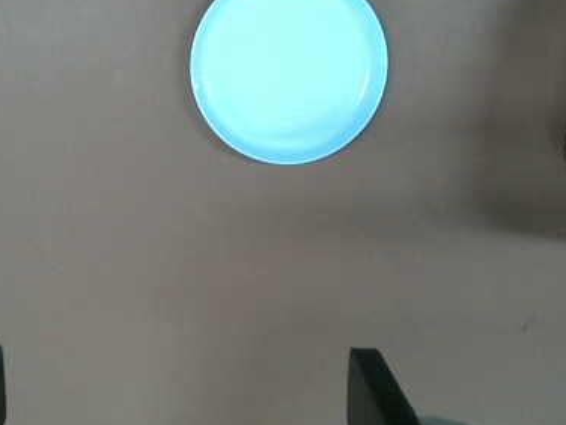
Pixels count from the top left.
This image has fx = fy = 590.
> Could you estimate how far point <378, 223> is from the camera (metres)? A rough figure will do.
0.62 m.
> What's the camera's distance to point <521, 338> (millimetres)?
668 mm.
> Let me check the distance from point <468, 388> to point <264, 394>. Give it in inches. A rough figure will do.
9 in.
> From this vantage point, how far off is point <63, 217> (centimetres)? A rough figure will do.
58 cm.
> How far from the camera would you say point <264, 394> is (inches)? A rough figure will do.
26 in.
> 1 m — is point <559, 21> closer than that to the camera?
Yes.
